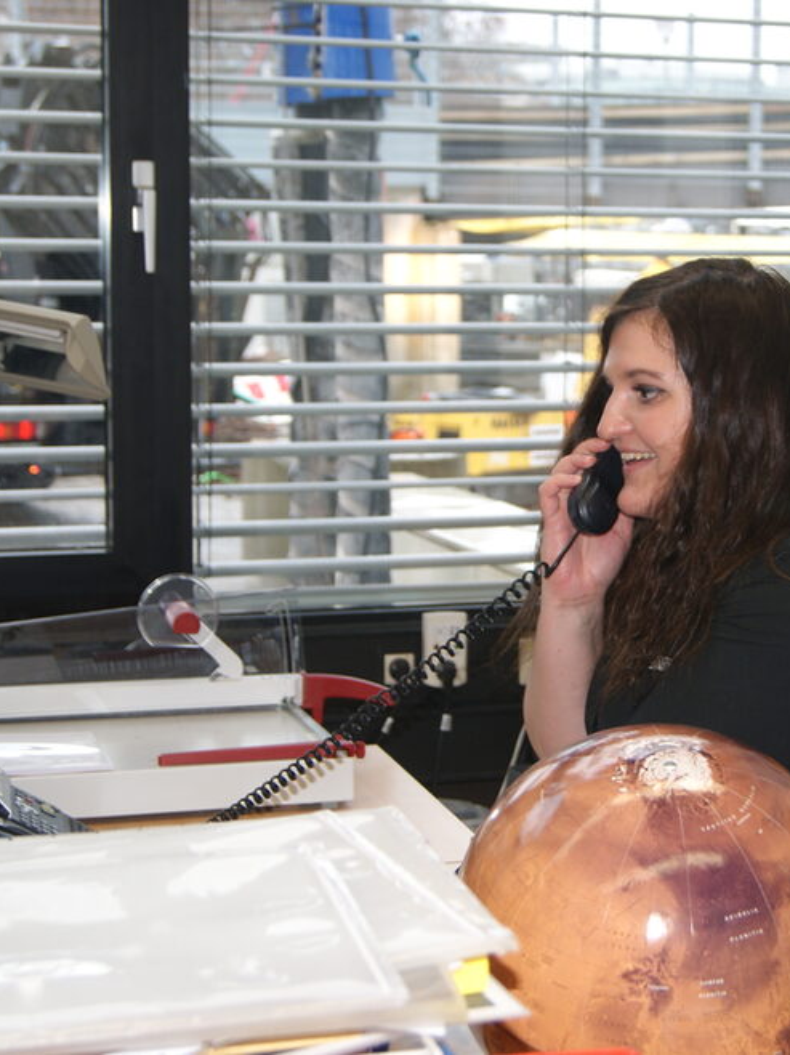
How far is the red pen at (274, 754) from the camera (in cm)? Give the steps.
Edge pixels: (157, 758), (366, 748)
True size across the view ≈ 21.9 cm
Apparent size = √((366 − 157)² + (758 − 748)²) = 209 px
Focal length ≈ 1620 px
Depth = focal length × true size ÷ apparent size = 1620 × 21.9 ÷ 209 = 169.8 cm
